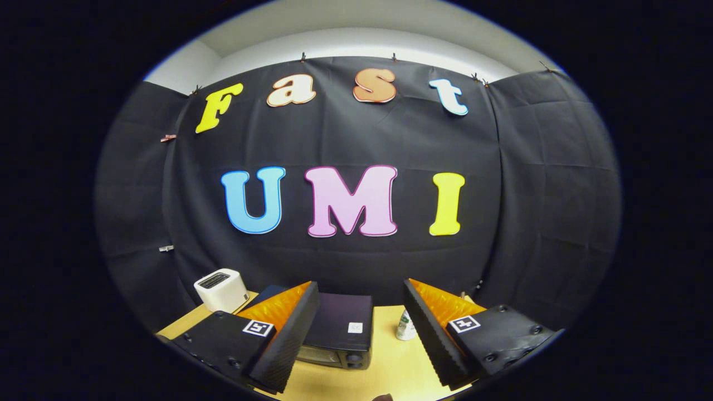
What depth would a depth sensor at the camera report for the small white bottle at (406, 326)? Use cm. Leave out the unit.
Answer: 41.6
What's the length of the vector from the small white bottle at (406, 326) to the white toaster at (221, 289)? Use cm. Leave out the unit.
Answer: 62.5
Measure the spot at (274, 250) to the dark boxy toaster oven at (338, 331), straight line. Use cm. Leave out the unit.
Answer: 57.8
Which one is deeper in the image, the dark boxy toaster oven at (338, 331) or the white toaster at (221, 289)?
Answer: white toaster
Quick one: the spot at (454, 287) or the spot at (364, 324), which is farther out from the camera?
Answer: spot at (454, 287)
